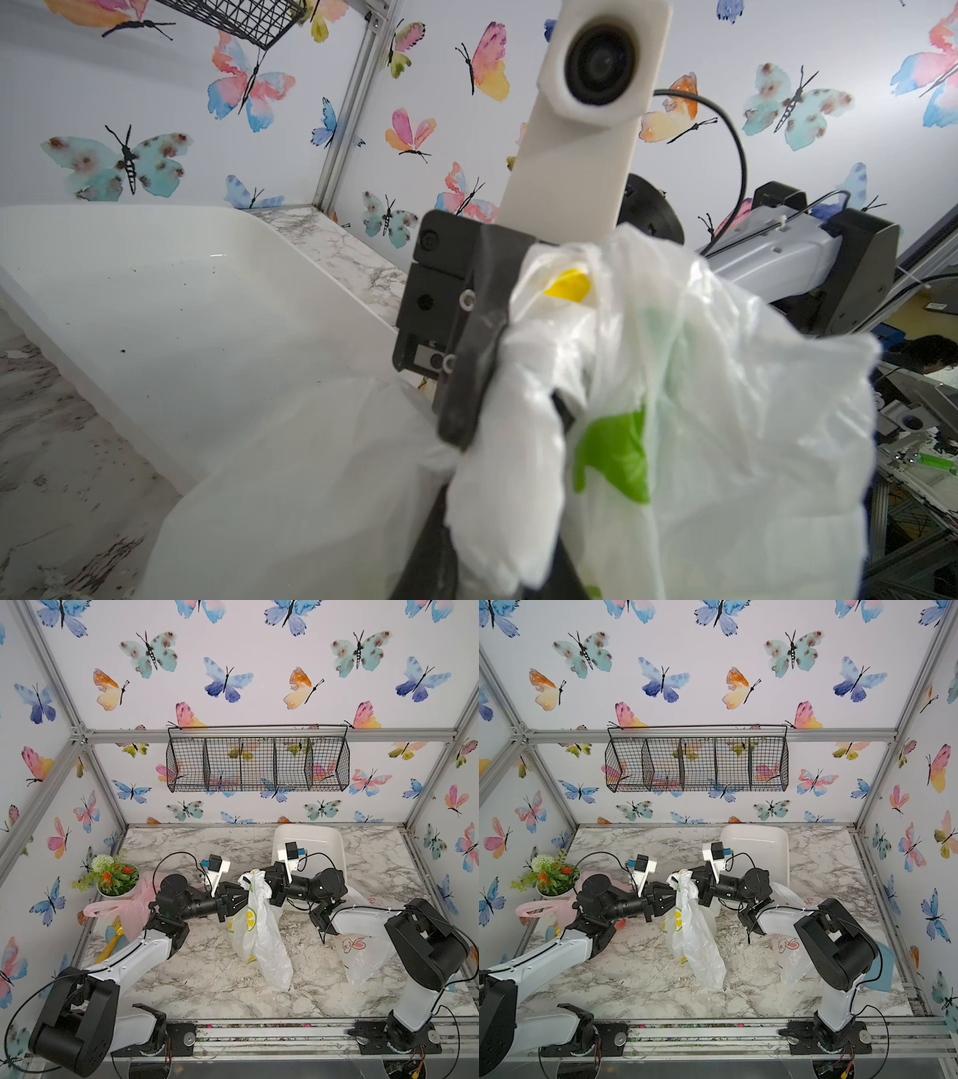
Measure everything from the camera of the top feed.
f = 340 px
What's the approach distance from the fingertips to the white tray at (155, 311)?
25 cm.
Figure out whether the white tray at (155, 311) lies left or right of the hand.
Left.
